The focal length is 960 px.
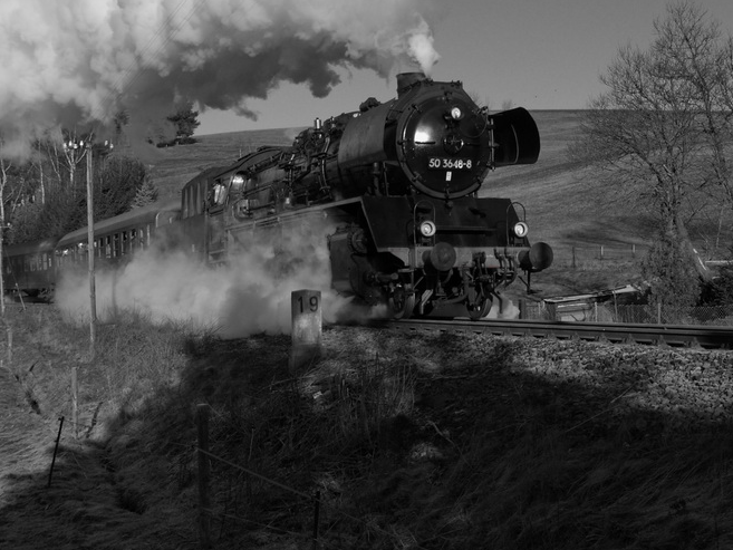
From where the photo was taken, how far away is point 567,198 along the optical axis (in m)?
57.5

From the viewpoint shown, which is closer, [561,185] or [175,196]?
[175,196]

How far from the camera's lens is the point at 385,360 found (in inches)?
473

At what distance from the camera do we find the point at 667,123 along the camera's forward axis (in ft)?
118

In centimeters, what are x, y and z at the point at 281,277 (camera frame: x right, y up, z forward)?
(-154, -3, 1750)

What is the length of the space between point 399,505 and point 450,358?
3.43m

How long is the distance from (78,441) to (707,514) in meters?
9.72

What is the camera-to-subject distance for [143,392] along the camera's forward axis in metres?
15.1

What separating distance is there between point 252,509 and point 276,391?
2.92 m

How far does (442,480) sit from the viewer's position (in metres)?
8.57

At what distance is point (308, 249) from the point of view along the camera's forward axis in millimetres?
16615

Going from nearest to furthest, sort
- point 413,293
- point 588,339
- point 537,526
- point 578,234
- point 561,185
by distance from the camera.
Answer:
point 537,526
point 588,339
point 413,293
point 578,234
point 561,185

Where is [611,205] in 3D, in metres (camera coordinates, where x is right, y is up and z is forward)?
(13.27, 3.74, 51.64)

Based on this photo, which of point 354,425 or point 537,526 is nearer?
point 537,526

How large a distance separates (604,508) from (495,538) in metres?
0.83

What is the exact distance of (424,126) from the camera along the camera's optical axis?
15402 millimetres

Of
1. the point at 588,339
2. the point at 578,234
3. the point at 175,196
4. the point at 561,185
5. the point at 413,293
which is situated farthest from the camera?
the point at 561,185

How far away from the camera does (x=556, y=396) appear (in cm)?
929

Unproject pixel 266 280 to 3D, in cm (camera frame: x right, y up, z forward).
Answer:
(-188, -10, 1805)

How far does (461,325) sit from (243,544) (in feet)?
20.6

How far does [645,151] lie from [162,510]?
29.2 metres

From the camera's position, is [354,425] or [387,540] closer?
[387,540]

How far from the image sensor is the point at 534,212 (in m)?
54.9
